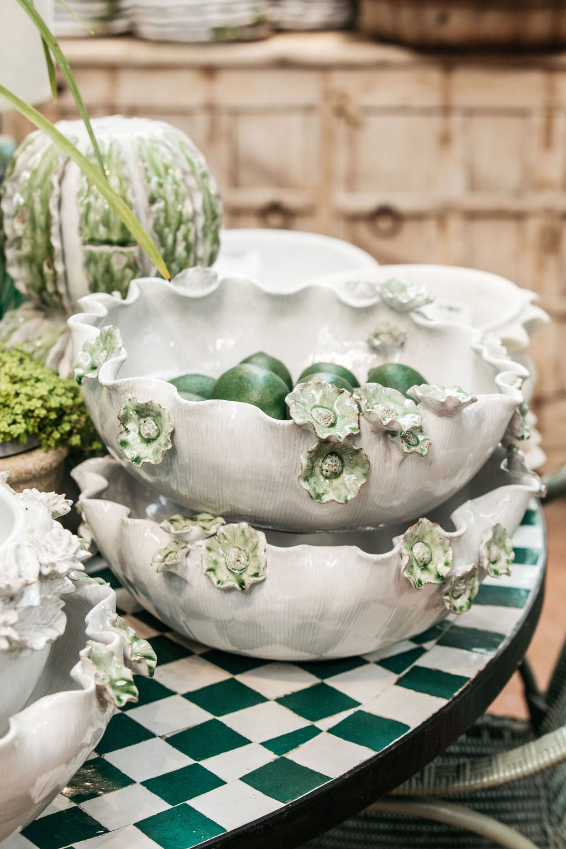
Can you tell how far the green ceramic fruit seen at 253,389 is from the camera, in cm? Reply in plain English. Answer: The range from the camera to the green ceramic fruit seen at 253,389 is 114.5 cm.
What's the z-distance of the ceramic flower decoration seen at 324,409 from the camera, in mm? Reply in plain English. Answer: The estimated depth of the ceramic flower decoration seen at 324,409 from the camera is 1030 mm.
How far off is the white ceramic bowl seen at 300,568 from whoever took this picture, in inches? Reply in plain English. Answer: Seen from the camera, the white ceramic bowl seen at 300,568 lies at a depth of 42.7 in.
